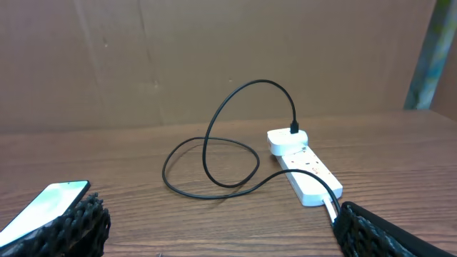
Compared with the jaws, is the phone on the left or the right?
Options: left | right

left

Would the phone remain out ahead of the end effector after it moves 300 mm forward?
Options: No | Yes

No

